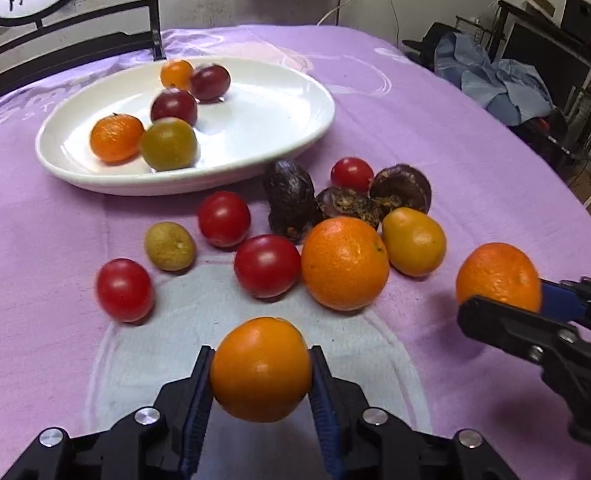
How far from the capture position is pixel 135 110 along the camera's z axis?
276 millimetres

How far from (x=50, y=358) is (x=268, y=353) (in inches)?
4.76

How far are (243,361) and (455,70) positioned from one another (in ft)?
3.89

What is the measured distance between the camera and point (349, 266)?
14.1 centimetres

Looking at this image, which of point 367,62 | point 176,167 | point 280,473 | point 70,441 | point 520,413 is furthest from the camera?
point 367,62

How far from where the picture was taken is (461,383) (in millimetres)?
142

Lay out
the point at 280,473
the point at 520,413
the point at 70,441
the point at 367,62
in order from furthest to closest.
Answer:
the point at 367,62 → the point at 520,413 → the point at 280,473 → the point at 70,441

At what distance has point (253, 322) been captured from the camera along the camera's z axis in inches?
4.14

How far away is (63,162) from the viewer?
19.4 centimetres

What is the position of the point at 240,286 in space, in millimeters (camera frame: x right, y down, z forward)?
(-29, 24, 166)

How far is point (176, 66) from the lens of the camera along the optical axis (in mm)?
293

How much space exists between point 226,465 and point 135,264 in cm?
10.1

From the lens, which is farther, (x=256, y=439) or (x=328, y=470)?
(x=256, y=439)

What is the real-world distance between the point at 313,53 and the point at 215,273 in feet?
1.33

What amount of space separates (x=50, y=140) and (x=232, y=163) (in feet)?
0.57

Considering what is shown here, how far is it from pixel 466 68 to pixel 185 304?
46.50 inches

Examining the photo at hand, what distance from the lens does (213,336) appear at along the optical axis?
145mm

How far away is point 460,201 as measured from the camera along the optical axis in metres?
0.24

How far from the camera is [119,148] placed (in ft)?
0.66

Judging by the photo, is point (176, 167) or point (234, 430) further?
point (176, 167)

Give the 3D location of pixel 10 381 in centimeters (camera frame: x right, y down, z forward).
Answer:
(-14.6, 7.0, 10.6)

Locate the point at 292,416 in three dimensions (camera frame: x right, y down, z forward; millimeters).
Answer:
(0, 75, 124)
